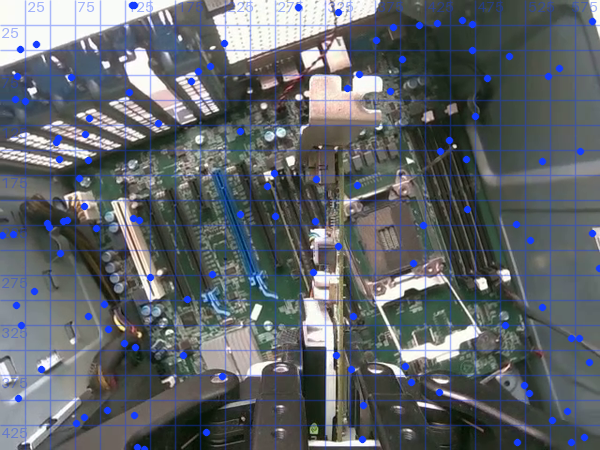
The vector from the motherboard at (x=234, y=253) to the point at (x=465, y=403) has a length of 237 millimeters.
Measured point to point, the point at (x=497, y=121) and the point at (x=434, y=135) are 49 millimeters apart.
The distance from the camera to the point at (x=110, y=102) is 207 millimeters.
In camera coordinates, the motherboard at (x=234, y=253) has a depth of 308 millimeters.
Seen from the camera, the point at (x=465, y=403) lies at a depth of 92 millimeters.
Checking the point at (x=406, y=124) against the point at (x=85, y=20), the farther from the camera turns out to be the point at (x=406, y=124).
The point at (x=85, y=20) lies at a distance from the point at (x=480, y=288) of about 310 millimeters.
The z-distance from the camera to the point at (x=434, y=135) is 309 millimeters.
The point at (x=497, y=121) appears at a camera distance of 274 millimeters.
